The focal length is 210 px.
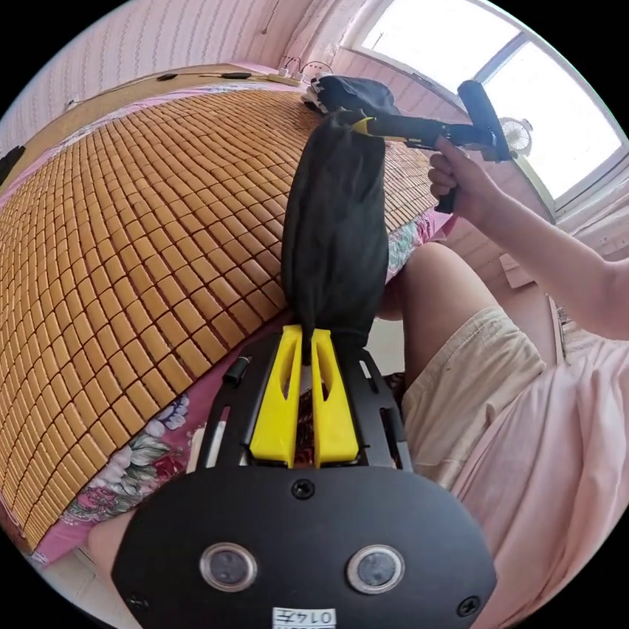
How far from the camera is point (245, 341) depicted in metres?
0.231

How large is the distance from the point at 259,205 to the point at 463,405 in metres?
0.408

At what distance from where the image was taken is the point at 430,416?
0.792ft

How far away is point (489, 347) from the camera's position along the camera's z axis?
8.90 inches

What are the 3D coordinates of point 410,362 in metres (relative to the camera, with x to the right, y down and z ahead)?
(0.172, 0.085, 0.346)

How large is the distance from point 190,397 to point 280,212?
289 mm

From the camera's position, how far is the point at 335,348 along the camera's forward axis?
103 mm

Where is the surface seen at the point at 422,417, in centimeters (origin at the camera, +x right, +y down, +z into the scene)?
(15.5, 14.5, 25.3)

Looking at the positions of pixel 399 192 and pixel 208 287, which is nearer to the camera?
pixel 208 287

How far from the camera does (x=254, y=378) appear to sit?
0.083 m

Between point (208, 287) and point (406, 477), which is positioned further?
point (208, 287)

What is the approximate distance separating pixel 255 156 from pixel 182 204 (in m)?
0.195

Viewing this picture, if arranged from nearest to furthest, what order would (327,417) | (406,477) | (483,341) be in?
(406,477)
(327,417)
(483,341)

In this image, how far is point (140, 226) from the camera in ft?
0.729

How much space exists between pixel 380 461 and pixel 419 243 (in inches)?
21.63

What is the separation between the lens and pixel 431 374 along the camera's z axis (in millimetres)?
273

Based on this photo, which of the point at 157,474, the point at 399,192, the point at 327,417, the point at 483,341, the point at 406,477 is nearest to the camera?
the point at 406,477

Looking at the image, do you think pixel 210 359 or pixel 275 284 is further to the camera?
pixel 275 284

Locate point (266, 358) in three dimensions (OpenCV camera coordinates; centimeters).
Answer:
(-2.2, 2.0, 9.3)

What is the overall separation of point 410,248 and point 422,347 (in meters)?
0.251

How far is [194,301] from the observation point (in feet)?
0.729

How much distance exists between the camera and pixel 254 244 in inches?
10.75

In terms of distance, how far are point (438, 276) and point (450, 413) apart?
0.825 feet
